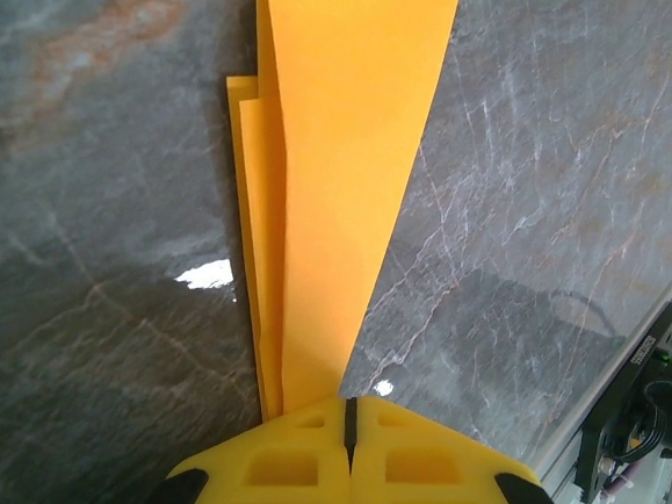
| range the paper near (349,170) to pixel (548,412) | 18.4 centimetres |
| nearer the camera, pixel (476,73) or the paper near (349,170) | the paper near (349,170) |
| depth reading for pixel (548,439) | 21.9 centimetres |
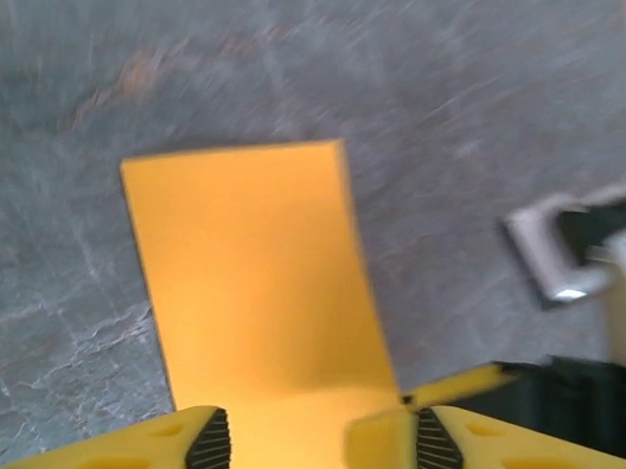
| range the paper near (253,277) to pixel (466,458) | 13.5 centimetres |
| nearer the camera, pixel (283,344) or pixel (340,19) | pixel (283,344) |
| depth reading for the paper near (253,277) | 19.4 centimetres |
